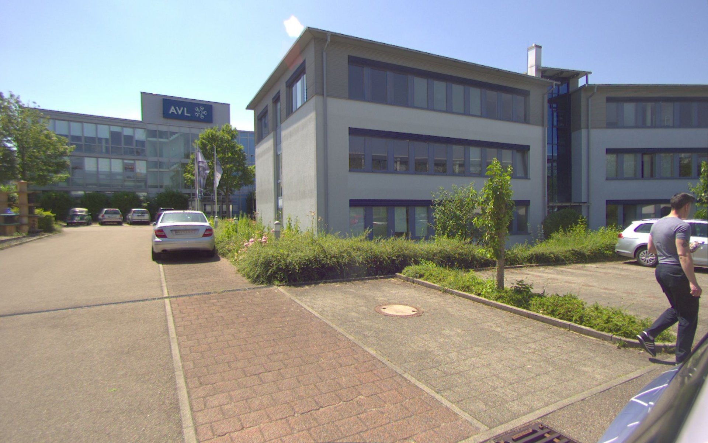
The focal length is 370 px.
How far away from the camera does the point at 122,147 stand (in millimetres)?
41788

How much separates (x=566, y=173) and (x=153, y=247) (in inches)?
991

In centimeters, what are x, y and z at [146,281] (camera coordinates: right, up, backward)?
(-412, -125, -743)

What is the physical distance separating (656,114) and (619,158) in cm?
472

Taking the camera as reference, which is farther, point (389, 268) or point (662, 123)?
point (662, 123)

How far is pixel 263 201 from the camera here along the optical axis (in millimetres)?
25868

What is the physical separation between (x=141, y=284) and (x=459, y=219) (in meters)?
9.34

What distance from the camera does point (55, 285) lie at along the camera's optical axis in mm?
7098

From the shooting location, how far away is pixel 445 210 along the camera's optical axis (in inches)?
493

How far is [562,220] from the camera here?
2005 cm

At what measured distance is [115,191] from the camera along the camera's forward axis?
126 ft

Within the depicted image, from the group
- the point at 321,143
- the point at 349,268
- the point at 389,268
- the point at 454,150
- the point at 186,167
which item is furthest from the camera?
the point at 186,167

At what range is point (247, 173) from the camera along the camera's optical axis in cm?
3917

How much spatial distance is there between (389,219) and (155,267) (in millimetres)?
11124

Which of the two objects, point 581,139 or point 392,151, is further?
point 581,139

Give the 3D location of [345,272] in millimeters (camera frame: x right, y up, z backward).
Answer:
(-85, -1153, -7989)

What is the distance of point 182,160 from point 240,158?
9.70 m

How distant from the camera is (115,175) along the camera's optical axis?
4152cm

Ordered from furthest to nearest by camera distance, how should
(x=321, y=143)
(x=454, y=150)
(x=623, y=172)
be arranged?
1. (x=623, y=172)
2. (x=454, y=150)
3. (x=321, y=143)

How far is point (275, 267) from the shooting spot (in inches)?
289

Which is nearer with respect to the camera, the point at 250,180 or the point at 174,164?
the point at 250,180

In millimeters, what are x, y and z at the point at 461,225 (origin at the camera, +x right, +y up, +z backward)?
(3700, -243, -12039)

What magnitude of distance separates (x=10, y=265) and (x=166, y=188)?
33711mm
